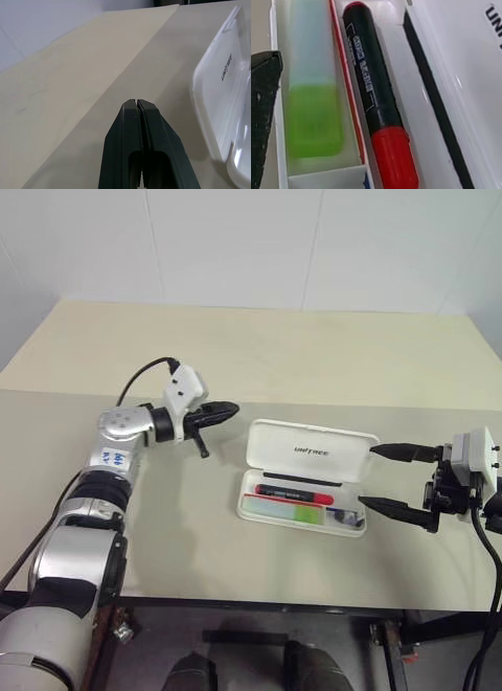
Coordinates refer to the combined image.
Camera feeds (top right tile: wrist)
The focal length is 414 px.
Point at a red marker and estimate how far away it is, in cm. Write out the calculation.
Location: (379, 104)
Edge pixels: (364, 106), (394, 98)
Apparent size = sqrt((394 - 364)^2 + (106 - 98)^2) = 31 px
Real size ≈ 1.7 cm
Depth = focal length * real size / apparent size = 414 * 1.7 / 31 = 22.7 cm
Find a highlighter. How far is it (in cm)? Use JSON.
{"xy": [312, 90], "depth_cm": 22.3}
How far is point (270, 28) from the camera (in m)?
0.27
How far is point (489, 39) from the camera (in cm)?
21.8
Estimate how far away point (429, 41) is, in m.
0.26
